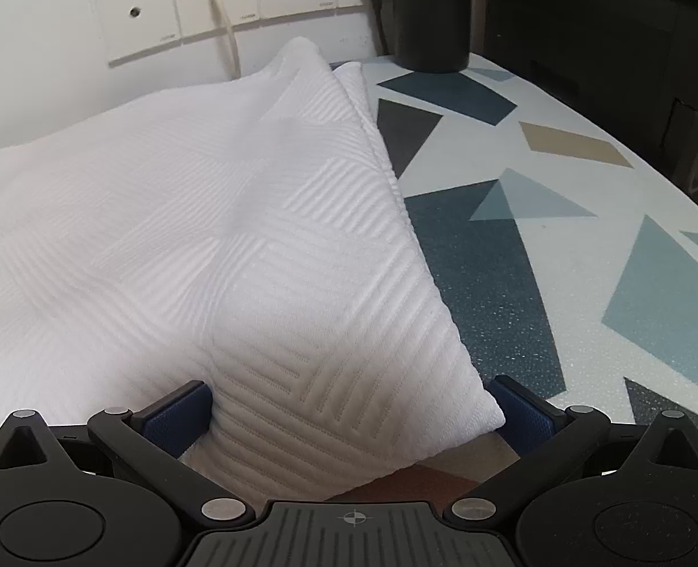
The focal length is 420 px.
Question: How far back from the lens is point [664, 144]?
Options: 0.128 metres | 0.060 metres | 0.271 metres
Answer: 0.271 metres

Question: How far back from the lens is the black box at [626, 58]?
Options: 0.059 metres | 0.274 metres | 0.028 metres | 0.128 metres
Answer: 0.274 metres

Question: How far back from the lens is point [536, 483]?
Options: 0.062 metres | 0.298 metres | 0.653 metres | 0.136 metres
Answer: 0.062 metres

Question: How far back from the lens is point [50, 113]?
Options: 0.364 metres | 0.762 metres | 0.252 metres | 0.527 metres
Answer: 0.364 metres

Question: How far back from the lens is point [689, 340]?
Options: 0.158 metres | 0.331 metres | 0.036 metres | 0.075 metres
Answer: 0.158 metres

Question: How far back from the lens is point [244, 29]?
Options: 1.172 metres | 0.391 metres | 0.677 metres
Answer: 0.391 metres

